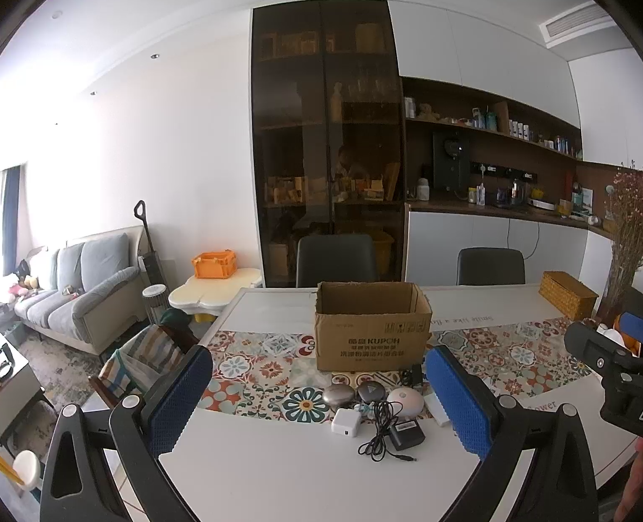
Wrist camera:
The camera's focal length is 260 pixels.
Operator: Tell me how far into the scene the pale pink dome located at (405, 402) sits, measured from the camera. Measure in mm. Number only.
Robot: 393
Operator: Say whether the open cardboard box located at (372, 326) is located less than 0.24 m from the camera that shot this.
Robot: No
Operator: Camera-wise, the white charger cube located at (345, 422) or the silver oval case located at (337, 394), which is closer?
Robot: white charger cube
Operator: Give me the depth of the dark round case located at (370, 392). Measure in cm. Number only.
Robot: 43.3
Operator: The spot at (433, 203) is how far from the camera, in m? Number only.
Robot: 1.367
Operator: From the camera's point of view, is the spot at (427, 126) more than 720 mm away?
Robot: Yes
